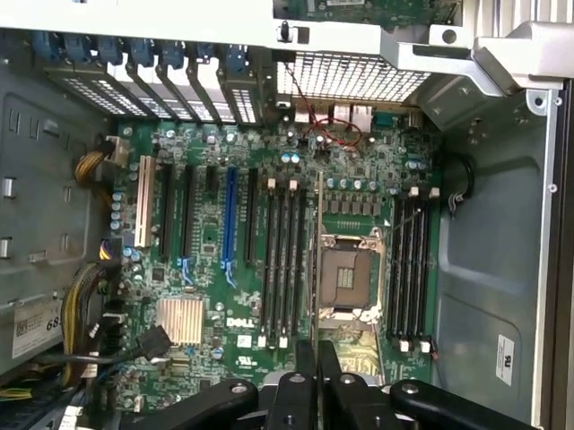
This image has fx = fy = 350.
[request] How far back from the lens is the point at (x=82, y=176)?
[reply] 0.278 m.
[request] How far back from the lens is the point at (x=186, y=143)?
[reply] 0.346 m.
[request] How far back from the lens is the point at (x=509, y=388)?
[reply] 0.233 m.
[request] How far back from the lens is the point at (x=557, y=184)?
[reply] 0.200 m.
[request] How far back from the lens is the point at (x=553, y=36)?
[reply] 0.201 m.
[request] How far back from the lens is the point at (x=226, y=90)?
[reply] 0.254 m.
